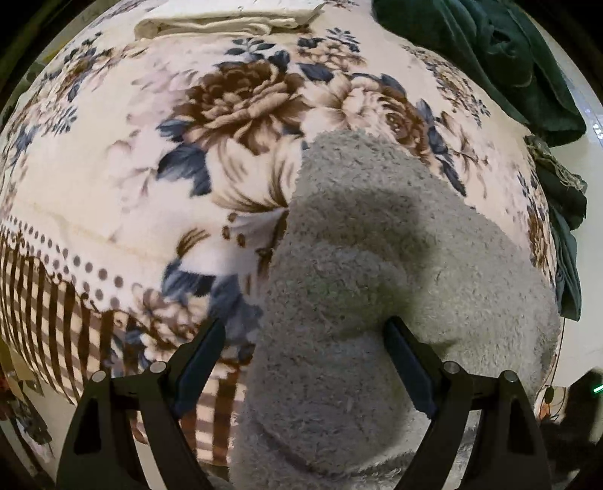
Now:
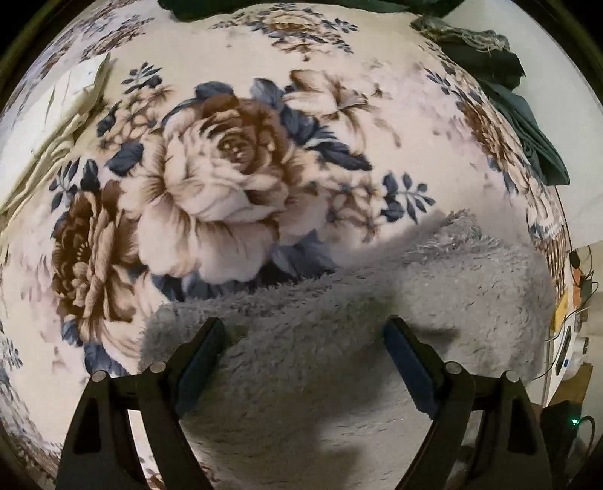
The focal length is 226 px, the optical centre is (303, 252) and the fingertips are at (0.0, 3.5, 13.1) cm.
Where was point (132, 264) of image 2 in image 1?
[289, 125]
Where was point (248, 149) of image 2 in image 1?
[403, 130]
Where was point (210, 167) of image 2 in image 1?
[376, 121]
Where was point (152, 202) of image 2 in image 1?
[328, 108]
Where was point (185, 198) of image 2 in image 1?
[354, 122]
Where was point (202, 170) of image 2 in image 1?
[371, 119]
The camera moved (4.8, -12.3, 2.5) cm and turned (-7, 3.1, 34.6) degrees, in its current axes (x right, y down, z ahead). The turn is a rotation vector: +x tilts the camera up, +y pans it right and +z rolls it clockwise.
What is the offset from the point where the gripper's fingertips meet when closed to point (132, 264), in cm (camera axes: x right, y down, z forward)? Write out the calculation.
Same point in image 1: (289, 125)
Lens distortion: too large to triangulate
Depth ≈ 15.2 cm
Right of the camera ≈ -14.6 cm
Down from the camera ≈ 1.0 cm
From the fingertips = (right, down, depth) − fingertips = (-14.6, 1.0, 15.2) − (0.0, 3.5, 13.1) = (-14.6, -2.5, 2.1) cm
Between the fingers? no
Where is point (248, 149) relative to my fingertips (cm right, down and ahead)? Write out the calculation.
Same point in image 1: (403, 130)
Lens distortion: too large to triangulate
Depth ≈ 18.6 cm
Right of the camera ≈ -5.0 cm
Down from the camera ≈ -9.4 cm
From the fingertips = (right, down, depth) − fingertips = (-5.0, -9.4, 18.6) − (0.0, 3.5, 13.1) = (-5.0, -12.9, 5.5) cm
Between the fingers? no
